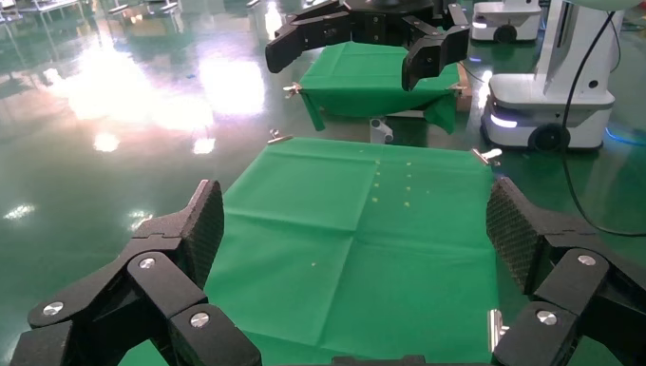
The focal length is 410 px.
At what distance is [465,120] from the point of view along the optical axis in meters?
2.625

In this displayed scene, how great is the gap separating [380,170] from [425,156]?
0.446ft

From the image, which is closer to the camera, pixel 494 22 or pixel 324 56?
pixel 324 56

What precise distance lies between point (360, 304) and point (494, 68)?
3.191m

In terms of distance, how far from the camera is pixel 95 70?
3.734 meters

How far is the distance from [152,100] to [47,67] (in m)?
1.499

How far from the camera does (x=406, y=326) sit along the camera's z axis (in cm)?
65.8

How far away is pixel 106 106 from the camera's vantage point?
3093mm

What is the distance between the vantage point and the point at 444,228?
0.836m

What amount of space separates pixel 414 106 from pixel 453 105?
0.455 feet

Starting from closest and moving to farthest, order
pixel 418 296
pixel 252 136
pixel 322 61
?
1. pixel 418 296
2. pixel 322 61
3. pixel 252 136

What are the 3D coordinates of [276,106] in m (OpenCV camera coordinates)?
(-0.334, -0.553, 2.991)

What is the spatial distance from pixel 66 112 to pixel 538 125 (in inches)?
123.84

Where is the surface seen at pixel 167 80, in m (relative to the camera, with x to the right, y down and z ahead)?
(-1.318, -0.873, 3.488)

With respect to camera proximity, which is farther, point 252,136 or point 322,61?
point 252,136

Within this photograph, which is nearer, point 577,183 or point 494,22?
point 577,183

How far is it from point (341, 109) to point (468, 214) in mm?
816

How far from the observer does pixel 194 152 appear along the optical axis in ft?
8.234

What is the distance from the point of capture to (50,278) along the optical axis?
1.715 metres

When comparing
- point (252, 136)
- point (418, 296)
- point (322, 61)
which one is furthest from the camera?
point (252, 136)

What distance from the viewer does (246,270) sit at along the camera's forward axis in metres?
0.761

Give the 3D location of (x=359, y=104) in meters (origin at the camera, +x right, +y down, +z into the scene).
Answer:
(0.137, -0.295, 1.537)

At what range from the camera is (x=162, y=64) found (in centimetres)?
381.7
